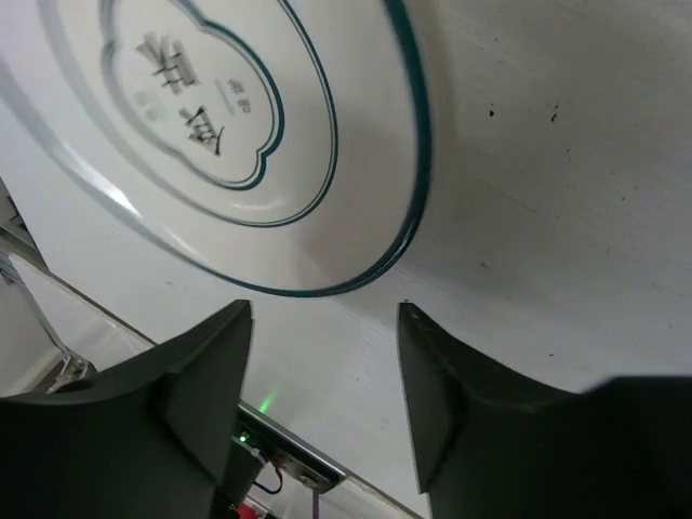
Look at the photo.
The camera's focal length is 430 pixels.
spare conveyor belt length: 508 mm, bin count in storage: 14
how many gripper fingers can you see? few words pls Two fingers
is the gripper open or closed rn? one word Open
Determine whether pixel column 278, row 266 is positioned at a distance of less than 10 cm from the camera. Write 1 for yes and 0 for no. 0
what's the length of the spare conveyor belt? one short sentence The spare conveyor belt is 508 mm long.
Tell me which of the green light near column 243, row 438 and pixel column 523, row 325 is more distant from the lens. green light near column 243, row 438
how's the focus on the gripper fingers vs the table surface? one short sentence The fingers are blurry up close, while the table surface is sharper.
